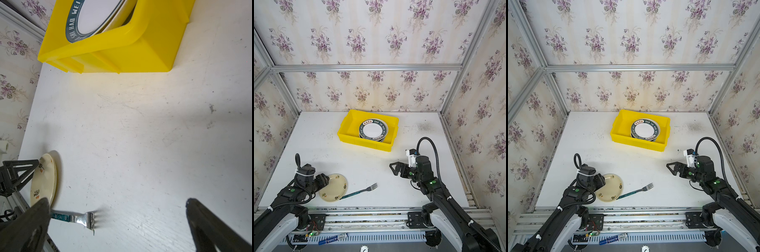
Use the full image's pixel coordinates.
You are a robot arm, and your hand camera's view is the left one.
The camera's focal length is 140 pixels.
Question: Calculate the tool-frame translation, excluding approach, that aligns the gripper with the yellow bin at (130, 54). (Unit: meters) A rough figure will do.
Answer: Right: 0.02 metres; up: 0.08 metres

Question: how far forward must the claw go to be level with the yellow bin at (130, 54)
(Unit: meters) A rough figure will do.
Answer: About 0.14 metres

